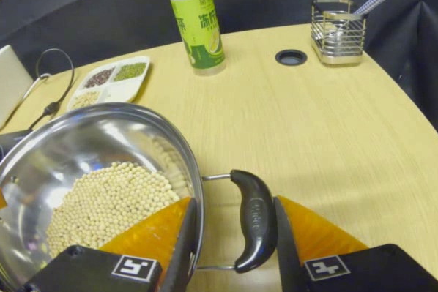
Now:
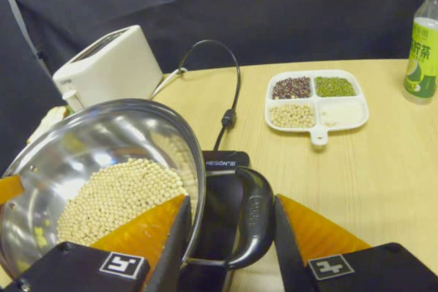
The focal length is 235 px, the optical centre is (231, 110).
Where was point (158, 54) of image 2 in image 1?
[29, 65]
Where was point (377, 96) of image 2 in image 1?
[167, 74]
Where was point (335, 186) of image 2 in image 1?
hidden
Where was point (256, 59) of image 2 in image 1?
[106, 56]
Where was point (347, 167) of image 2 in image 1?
hidden
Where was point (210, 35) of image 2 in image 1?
[67, 41]
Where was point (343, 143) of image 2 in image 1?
hidden
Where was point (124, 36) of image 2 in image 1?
out of view
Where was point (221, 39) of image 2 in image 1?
[76, 44]
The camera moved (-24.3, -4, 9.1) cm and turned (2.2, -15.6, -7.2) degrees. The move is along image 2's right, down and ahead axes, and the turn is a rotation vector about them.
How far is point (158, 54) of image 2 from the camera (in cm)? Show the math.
In image 1: (29, 65)
Lens distortion: too large to triangulate
Depth ≈ 65.2 cm
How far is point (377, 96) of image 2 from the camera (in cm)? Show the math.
In image 1: (167, 74)
Lens distortion: too large to triangulate
Depth ≈ 34.3 cm
